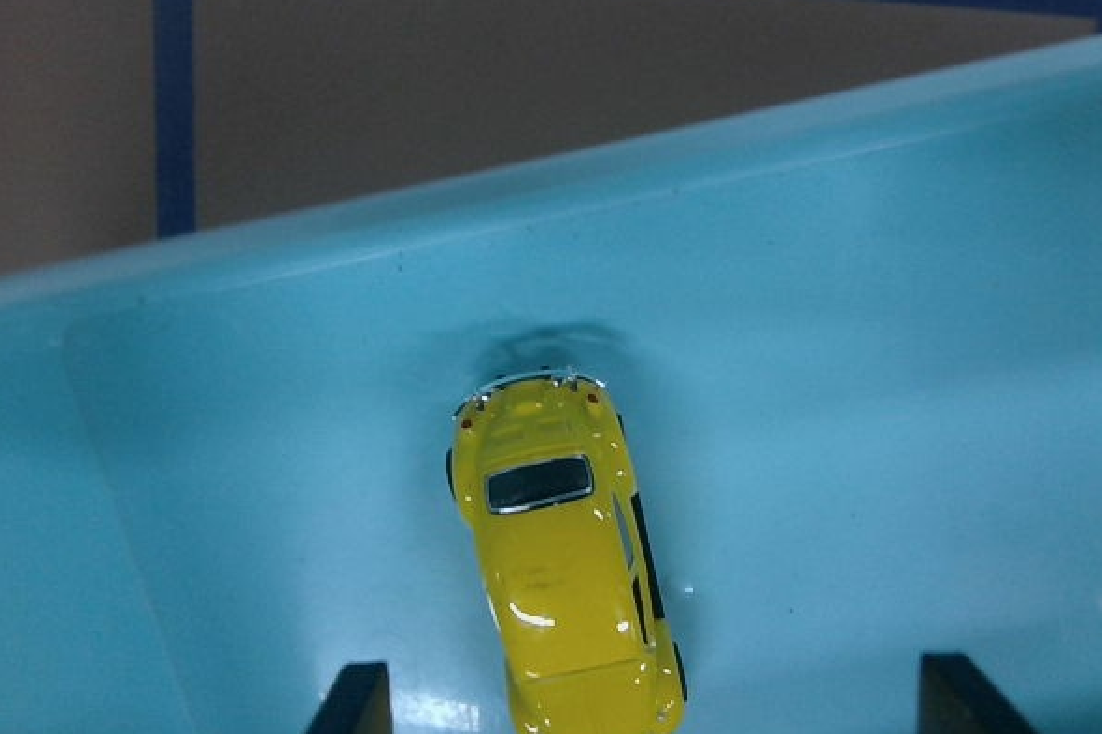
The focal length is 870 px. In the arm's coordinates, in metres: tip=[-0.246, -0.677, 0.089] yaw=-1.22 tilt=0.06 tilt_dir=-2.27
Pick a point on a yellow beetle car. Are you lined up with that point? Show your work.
Yellow beetle car: pixel (540, 475)
Spot straight below the gripper: (633, 590)
Gap right in the image ≈ -0.021 m
Gap up in the image ≈ 0.028 m
Image right, in the arm's axes = (cos(yaw), sin(yaw)) = (cos(-1.22), sin(-1.22)) = (0.344, -0.939)
Image up, in the arm's axes = (-sin(yaw), cos(yaw)) = (0.939, 0.344)
Move = gap right × image right + gap up × image up = -0.021 × (0.344, -0.939) + 0.028 × (0.939, 0.344) = (0.019, 0.029) m
Goal = tip + move = (-0.246, -0.677) + (0.019, 0.029) = (-0.227, -0.648) m
Distance to move = √(0.019² + 0.029²) = 0.035 m
Lined up (within 0.02 m)? 0.035 ≥ 0.02, so no
